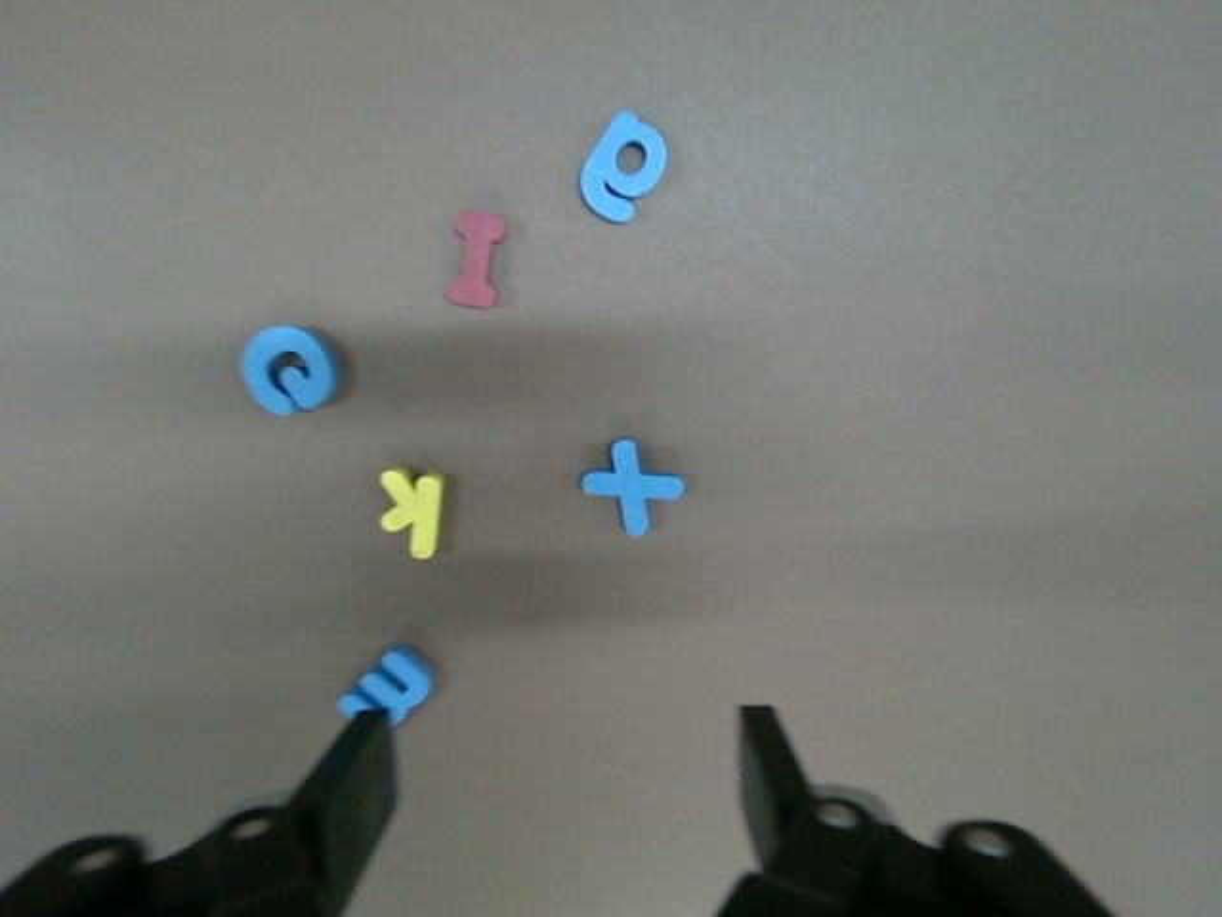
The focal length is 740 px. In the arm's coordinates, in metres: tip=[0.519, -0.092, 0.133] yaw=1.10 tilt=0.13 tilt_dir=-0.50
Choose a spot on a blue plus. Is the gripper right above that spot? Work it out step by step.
Blue plus: at (632, 486)
Where the gripper would land: (585, 531)
Gap right in the image ≈ 0.018 m
Gap up in the image ≈ 0.019 m
Image right, in the arm's axes = (cos(yaw), sin(yaw)) = (cos(1.10), sin(1.10)) = (0.454, 0.891)
Image up, in the arm's axes = (-sin(yaw), cos(yaw)) = (-0.891, 0.454)
Move = gap right · image right + gap up · image up = 0.018 · (0.454, 0.891) + 0.019 · (-0.891, 0.454) = (-0.009, 0.025) m
Target = tip + move = (0.519, -0.092) + (-0.009, 0.025) = (0.510, -0.067) m
Distance to move = √((-0.009)² + 0.025²) = 0.027 m
Lined up (within 0.02 m)? 0.027 ≥ 0.02, so no
